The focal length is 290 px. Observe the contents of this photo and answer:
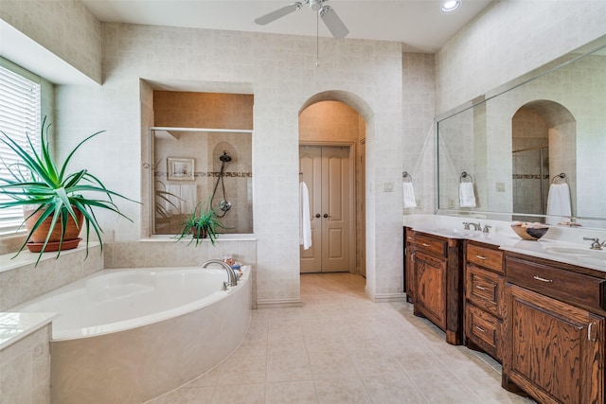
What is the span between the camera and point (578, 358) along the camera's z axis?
129 centimetres

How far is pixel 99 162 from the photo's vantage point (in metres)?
2.84

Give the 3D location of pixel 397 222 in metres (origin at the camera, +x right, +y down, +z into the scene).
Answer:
(1.07, 0.24, 3.24)

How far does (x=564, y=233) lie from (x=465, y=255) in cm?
63

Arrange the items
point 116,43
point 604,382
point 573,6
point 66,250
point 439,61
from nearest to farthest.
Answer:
point 604,382
point 573,6
point 66,250
point 116,43
point 439,61

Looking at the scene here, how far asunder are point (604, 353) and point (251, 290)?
2.49 meters

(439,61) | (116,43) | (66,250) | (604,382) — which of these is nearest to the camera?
(604,382)

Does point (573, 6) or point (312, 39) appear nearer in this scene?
point (573, 6)

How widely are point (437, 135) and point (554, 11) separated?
1.48 meters

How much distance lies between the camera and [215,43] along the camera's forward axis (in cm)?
297

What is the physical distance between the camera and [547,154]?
2.05 m

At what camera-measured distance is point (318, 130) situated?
175 inches

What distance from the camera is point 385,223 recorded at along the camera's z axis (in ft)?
10.6

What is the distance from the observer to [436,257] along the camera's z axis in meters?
2.46

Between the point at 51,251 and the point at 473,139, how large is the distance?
3849 millimetres

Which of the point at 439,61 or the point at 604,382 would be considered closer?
the point at 604,382

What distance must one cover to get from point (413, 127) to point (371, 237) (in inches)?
55.9

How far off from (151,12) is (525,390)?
4038 millimetres

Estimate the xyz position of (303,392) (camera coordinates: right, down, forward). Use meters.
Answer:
(0.00, 1.14, 1.71)

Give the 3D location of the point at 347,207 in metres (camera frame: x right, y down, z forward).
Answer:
(0.73, 0.09, 4.60)

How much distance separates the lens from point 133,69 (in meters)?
2.87

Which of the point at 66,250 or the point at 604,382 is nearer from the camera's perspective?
the point at 604,382

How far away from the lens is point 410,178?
3.40 metres
